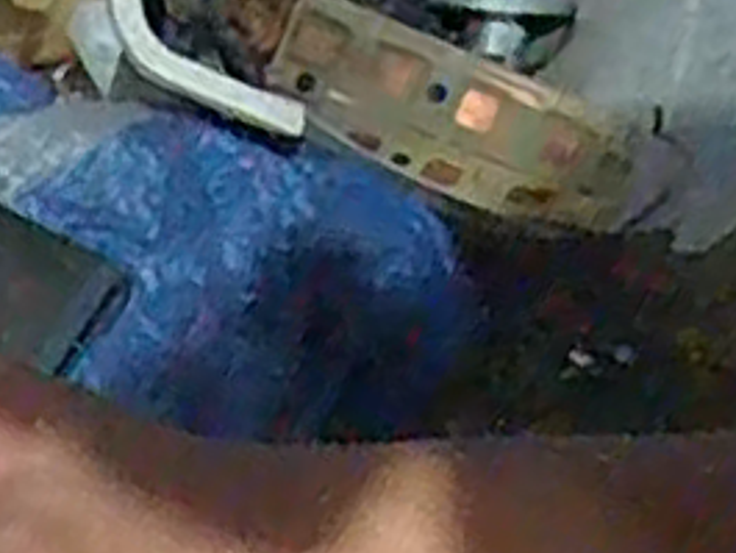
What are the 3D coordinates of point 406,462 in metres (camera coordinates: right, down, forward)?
(0.007, 0.035, 0.303)

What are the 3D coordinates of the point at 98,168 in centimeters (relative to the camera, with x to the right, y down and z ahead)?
(-13.1, -5.3, 76.4)

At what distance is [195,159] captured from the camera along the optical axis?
2.595 ft

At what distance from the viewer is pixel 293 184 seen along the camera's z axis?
2.657ft

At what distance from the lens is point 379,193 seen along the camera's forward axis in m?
0.823

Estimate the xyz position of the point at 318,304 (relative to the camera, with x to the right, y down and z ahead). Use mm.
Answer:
(-26, 14, 822)

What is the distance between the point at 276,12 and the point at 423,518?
0.631m

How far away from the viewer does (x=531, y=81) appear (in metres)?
0.903

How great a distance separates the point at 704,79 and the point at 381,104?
166mm

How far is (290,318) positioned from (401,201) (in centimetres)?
8.3

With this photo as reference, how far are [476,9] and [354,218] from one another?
8.29 inches

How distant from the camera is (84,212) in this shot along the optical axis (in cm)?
76.1

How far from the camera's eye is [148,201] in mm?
777

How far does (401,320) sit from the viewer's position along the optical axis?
84.0 cm

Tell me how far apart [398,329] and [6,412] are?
57.8cm

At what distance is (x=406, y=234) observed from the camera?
0.834 meters

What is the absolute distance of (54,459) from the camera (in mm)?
260
